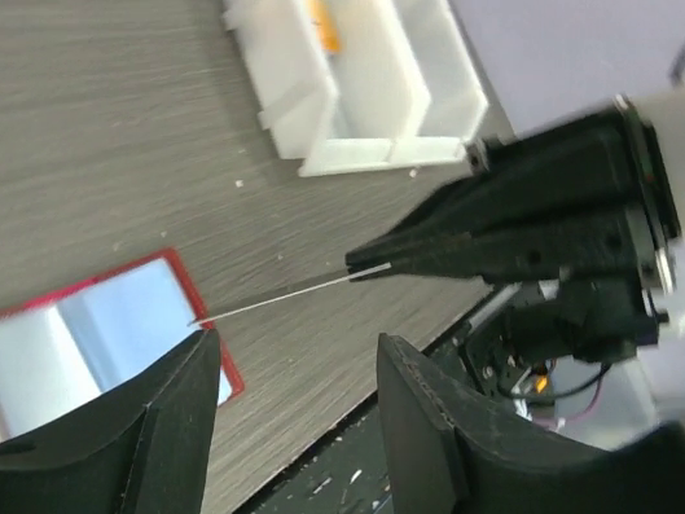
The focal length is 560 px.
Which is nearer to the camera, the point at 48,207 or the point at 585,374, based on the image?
the point at 48,207

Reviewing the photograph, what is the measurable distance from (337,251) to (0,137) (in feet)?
0.85

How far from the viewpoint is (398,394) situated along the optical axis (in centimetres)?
11.0

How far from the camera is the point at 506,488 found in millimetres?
54

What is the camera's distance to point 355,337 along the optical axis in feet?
1.48

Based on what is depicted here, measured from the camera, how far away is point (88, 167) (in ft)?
1.09

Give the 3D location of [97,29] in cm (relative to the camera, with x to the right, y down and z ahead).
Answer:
(-16.5, -15.4, 36.8)

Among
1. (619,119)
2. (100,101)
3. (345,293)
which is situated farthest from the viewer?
(345,293)

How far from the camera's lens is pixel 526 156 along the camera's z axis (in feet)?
0.85

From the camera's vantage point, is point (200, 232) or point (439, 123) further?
point (439, 123)

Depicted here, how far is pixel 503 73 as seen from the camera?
820mm

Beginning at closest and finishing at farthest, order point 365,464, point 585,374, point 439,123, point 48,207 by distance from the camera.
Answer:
1. point 48,207
2. point 365,464
3. point 439,123
4. point 585,374

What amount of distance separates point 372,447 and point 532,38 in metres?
0.62

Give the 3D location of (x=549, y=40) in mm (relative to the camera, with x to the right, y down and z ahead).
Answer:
(278, -291, 776)

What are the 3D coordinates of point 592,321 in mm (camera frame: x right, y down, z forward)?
(224, 59, 517)

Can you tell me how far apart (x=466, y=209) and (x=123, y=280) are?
196 mm

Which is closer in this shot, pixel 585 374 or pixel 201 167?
pixel 201 167

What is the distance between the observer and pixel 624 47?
73.0 centimetres

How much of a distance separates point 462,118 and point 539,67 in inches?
11.31

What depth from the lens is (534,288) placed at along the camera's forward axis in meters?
0.65

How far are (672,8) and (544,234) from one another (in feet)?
2.04

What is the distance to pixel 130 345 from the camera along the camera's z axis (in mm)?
306

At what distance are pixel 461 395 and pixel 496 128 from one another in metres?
0.73
